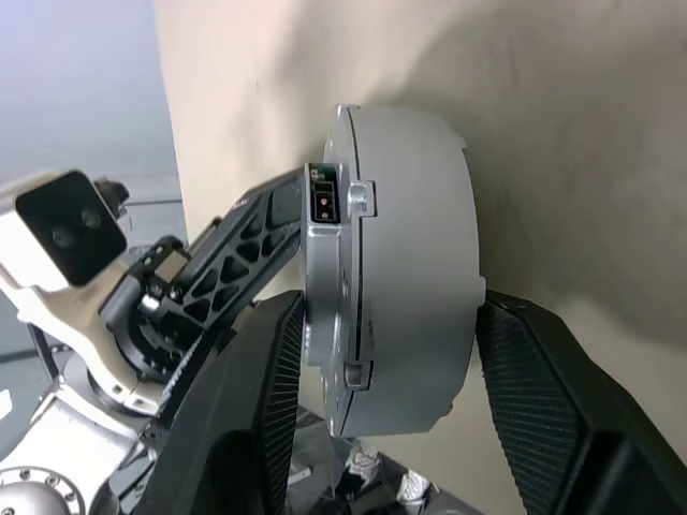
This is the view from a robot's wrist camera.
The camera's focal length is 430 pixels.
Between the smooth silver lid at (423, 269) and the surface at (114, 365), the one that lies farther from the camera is the surface at (114, 365).
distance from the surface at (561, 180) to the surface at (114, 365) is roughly 17.1 centimeters
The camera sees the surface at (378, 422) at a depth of 10.3 centimeters.
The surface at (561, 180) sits 9.8 centimeters from the camera.
